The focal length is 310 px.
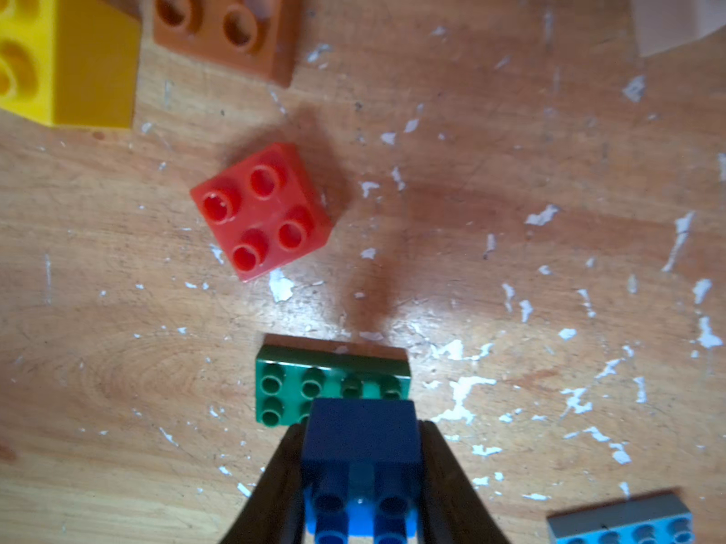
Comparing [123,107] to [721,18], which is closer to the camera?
[721,18]

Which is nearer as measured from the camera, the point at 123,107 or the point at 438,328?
the point at 123,107

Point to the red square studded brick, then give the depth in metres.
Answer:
(262,212), 0.093 metres

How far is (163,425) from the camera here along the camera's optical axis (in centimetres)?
14.9

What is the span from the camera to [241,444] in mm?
152

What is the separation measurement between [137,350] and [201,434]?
4.9 centimetres

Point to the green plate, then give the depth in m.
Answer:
[285, 382], 0.128 m

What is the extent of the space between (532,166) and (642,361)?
97 millimetres

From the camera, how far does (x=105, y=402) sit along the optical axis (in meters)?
0.145

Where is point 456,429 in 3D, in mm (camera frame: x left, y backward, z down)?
(-44, -146, 69)

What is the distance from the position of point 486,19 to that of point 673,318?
5.14 inches

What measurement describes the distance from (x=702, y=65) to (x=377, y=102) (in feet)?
0.337

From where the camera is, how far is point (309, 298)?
12.5 centimetres

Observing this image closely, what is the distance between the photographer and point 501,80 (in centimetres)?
9.7

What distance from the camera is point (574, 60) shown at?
9.5 cm

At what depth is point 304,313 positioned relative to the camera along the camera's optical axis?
4.99 inches

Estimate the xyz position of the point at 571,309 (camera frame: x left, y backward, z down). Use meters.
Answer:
(-0.084, -0.124, 0.014)

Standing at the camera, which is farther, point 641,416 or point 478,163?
point 641,416

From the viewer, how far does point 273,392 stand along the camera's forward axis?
0.127 meters

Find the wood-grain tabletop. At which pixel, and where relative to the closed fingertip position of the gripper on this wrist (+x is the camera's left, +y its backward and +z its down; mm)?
[54, 376], offset (141, -44, -4)
